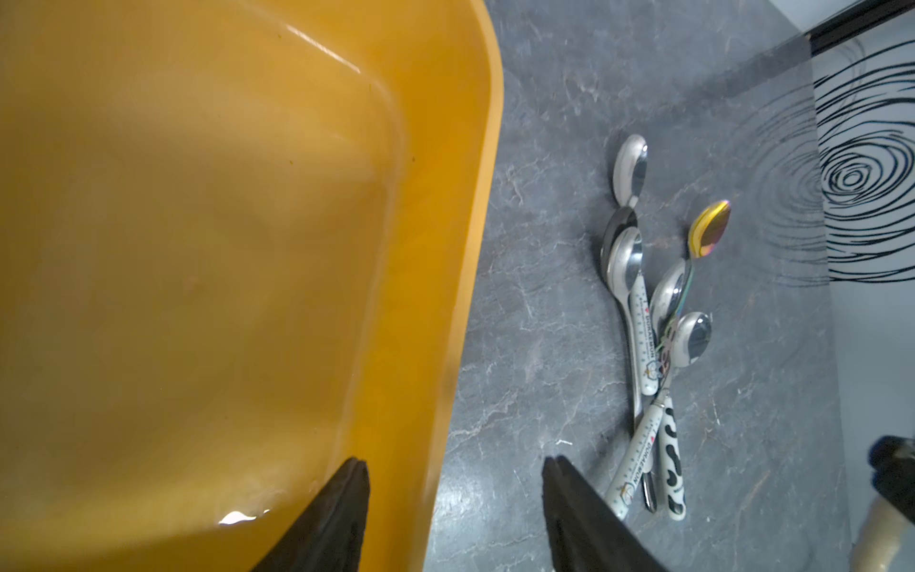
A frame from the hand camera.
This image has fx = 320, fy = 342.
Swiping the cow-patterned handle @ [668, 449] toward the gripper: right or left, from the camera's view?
left
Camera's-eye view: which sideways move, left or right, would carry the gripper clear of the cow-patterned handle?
left
